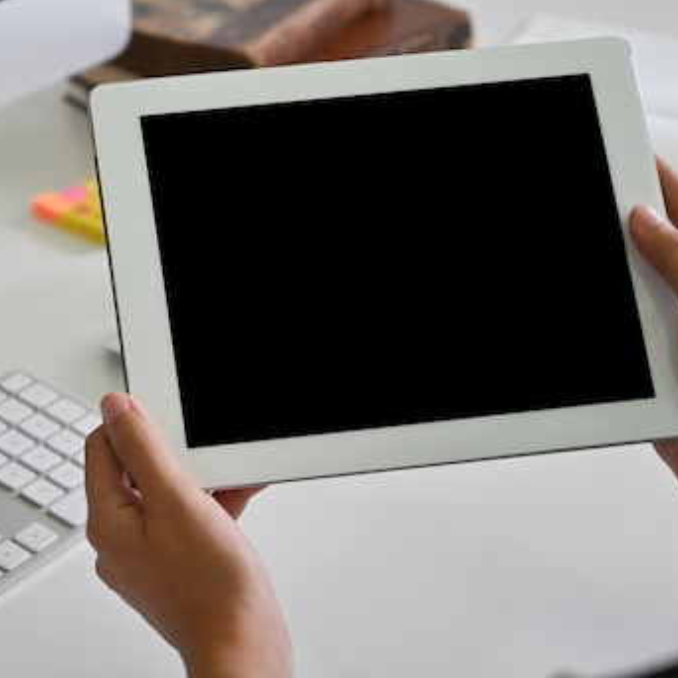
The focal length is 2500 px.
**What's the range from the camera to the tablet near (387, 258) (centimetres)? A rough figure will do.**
Measured from the camera, the tablet near (387, 258) is 109 centimetres away.

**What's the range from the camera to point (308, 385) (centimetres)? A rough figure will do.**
Measured from the camera, point (308, 385) is 107 centimetres away.

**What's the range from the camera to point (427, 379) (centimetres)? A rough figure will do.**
Measured from the camera, point (427, 379) is 108 centimetres away.

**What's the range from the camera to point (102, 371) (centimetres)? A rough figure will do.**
Measured from the camera, point (102, 371) is 124 centimetres away.

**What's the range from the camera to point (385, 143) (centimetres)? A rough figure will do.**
Measured from the camera, point (385, 143) is 110 centimetres away.

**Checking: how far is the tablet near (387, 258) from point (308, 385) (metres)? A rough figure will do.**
Taking depth into account, the tablet near (387, 258) and point (308, 385) are 0.07 metres apart.

